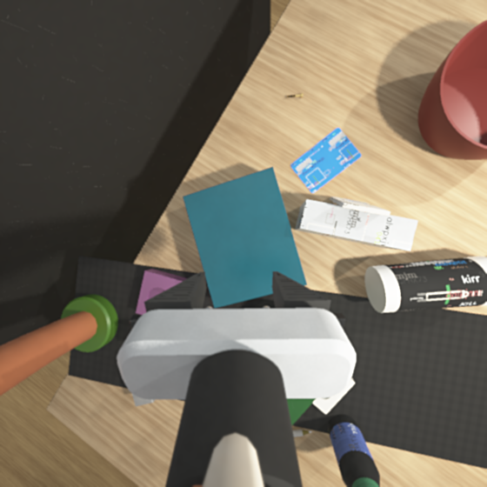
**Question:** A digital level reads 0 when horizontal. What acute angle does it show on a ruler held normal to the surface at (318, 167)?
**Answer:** 90 deg

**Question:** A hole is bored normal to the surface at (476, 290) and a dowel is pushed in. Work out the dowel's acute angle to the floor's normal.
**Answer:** 8 deg

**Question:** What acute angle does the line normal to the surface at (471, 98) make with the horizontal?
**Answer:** 90 deg

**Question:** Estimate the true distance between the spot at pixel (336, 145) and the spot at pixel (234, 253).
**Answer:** 0.21 m

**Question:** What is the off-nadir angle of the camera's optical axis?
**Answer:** 8 deg

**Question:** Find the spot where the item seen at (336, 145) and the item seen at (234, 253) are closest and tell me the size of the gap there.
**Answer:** 0.03 m

